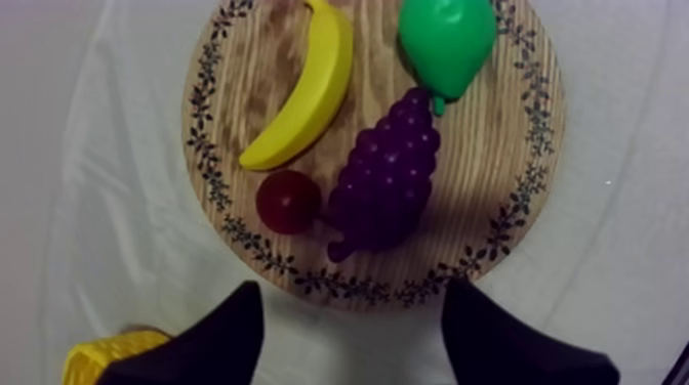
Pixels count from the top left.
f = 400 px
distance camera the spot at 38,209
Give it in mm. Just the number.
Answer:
470
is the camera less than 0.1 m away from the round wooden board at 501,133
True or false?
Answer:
false
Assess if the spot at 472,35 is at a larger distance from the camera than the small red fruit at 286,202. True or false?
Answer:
false
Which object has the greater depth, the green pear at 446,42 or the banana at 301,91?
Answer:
banana
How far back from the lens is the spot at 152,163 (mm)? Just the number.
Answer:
389
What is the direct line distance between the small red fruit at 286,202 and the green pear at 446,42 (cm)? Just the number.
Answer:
16.9
